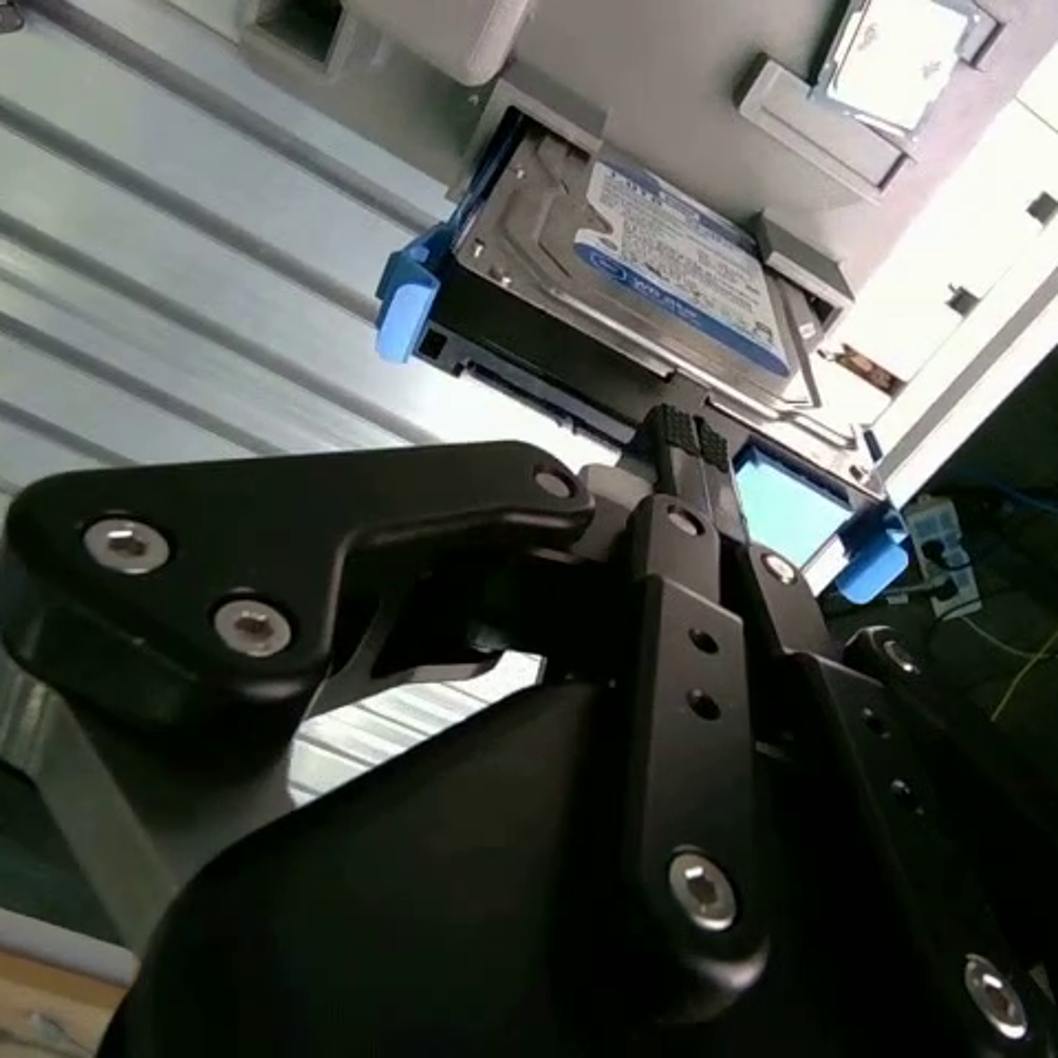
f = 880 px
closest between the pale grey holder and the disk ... the disk
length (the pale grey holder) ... 5.6cm
